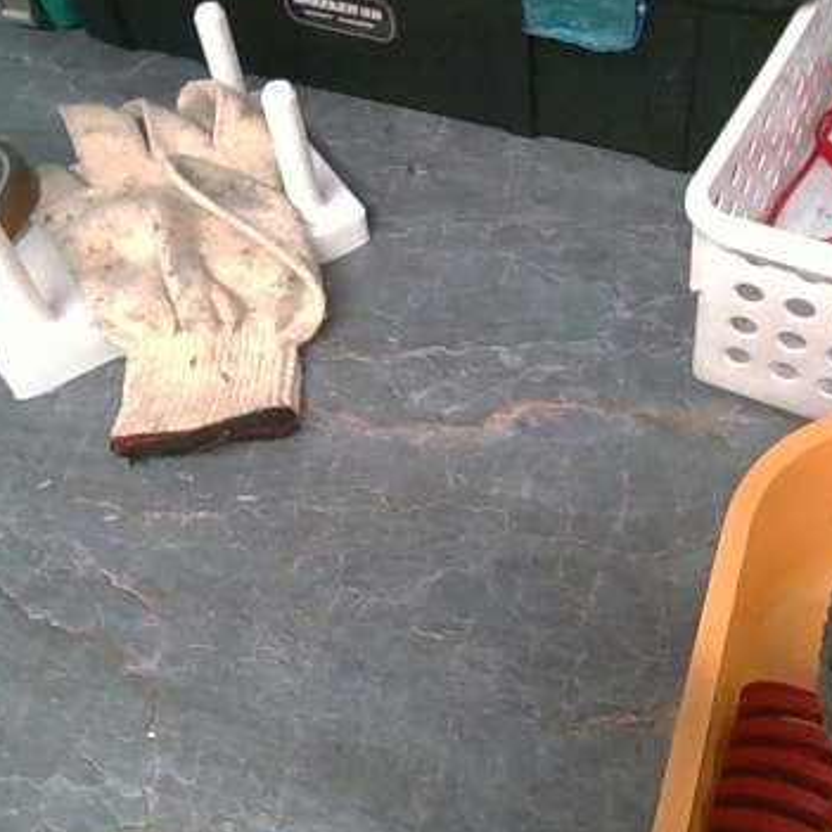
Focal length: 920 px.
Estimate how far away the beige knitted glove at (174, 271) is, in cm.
36.3
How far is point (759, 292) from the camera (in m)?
0.266
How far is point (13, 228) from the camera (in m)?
0.399
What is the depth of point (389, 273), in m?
0.375
